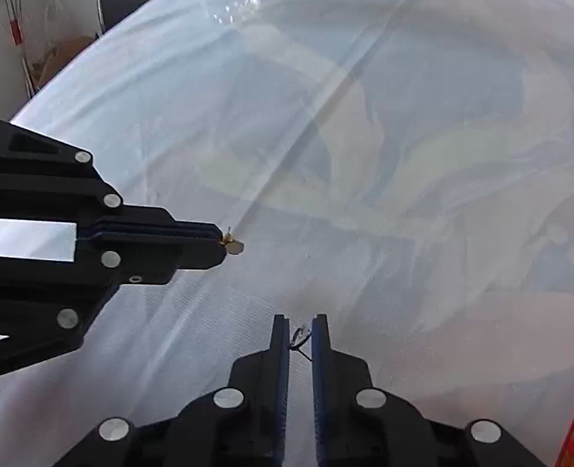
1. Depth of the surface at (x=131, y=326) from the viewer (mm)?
174 millimeters
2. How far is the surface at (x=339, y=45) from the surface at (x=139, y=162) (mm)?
185 millimeters
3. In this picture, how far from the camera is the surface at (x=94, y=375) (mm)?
161 millimeters
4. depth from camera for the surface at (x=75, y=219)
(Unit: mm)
139 millimeters
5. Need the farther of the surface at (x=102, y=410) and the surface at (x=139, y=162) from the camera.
The surface at (x=139, y=162)
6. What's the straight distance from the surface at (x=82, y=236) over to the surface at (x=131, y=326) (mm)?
66 millimeters
